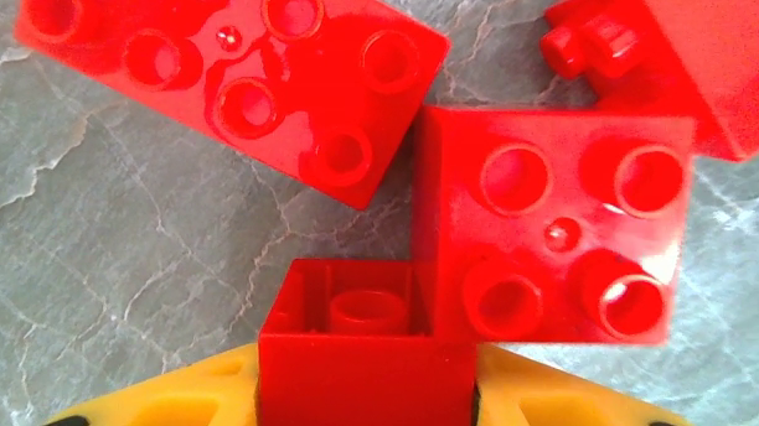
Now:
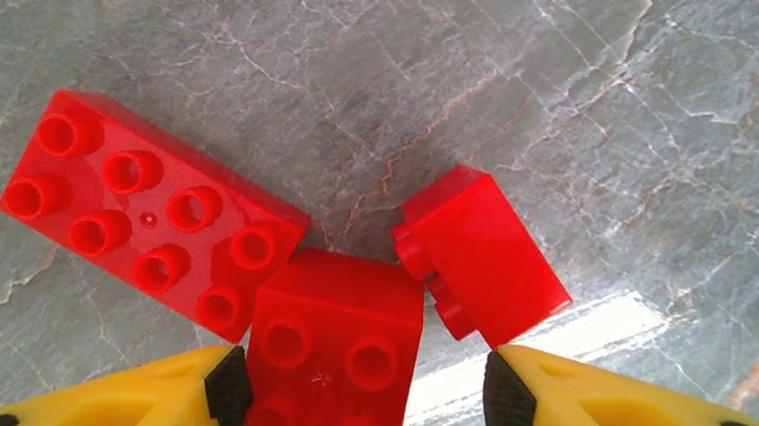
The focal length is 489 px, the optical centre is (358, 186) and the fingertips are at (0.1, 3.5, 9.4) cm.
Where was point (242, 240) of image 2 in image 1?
[374, 50]
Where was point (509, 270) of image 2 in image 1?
out of view
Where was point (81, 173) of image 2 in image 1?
out of view
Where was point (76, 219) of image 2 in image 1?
[125, 40]
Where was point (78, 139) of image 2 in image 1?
out of view
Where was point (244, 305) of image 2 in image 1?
[375, 146]
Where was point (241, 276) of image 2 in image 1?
[371, 106]
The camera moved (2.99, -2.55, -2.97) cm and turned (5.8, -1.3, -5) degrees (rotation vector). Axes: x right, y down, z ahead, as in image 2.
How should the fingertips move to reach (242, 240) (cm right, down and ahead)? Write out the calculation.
Match in image 1: (374, 50)
Lens distortion: small
Corrected for the turn = (374, 50) rotated by (-5.8, 1.3, 5) degrees = (394, 104)
Parallax in x = 394 - 242 = 152 px
Pixels from centre = 394 - 358 = 36 px
Depth = (focal length · move right - pixels from centre · move ahead) / parallax = (489 · 2.99 - 36 · (-2.97)) / 152 = (1462.11 - (-106.92)) / 152 = 1569.03 / 152 = 10.3 cm
Right of the camera = (x - centre x) · depth / focal length = (242 - 358) · 10.3 / 489 = -2.4 cm
Down from the camera = (y - centre y) · depth / focal length = (240 - 186) · 10.3 / 489 = 1.1 cm
Offset = (right, down, depth) - fingertips = (-2.4, 1.1, 10.3) - (0.1, 3.5, 9.4) = (-2.5, -2.4, 0.9) cm
Between the fingers? no
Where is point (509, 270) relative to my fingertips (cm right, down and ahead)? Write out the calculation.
Match in image 1: out of view, so can't triangulate
Estimated depth ≈ 9.6 cm
Right of the camera = (x - centre x) · depth / focal length = (509 - 358) · 9.6 / 489 = 3.0 cm
Down from the camera = (y - centre y) · depth / focal length = (270 - 186) · 9.6 / 489 = 1.6 cm
Offset = (right, down, depth) - fingertips = (3.0, 1.6, 9.6) - (0.1, 3.5, 9.4) = (2.9, -1.9, 0.2) cm
Between the fingers? maybe
